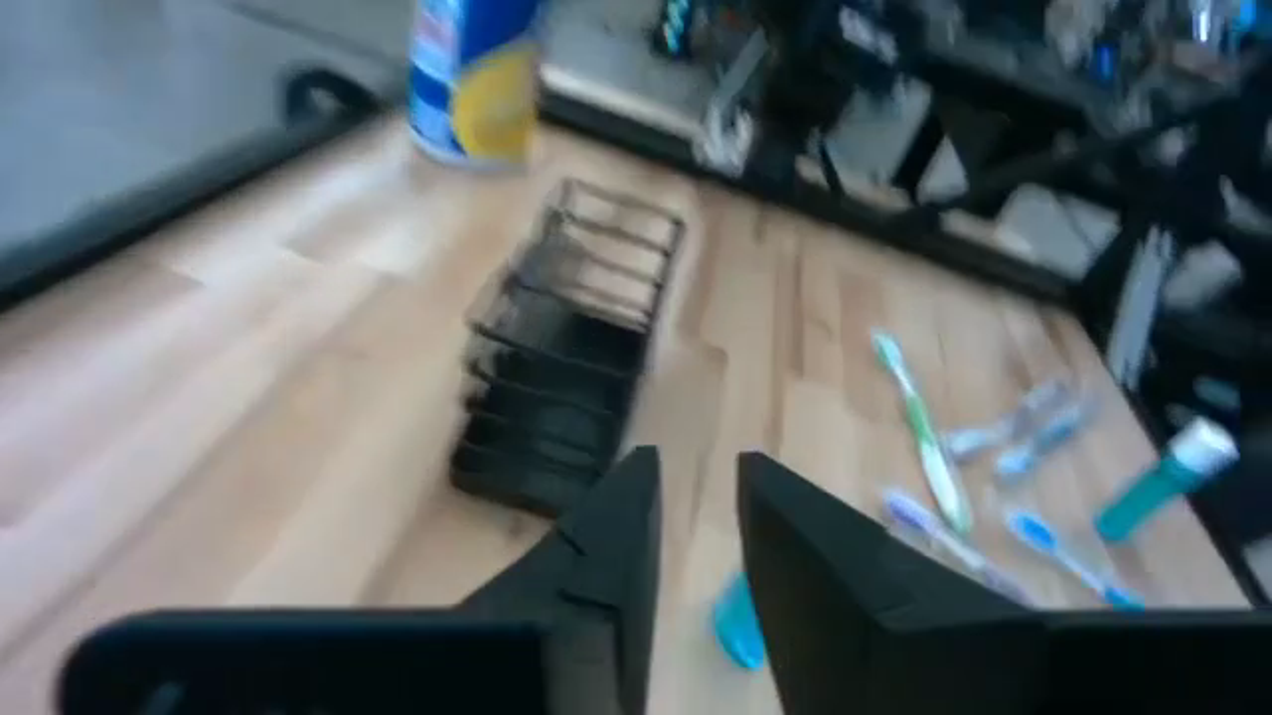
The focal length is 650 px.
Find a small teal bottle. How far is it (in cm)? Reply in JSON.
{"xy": [736, 618], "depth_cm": 25.9}
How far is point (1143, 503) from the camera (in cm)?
39.1
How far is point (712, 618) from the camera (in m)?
0.262
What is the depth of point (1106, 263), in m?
0.625
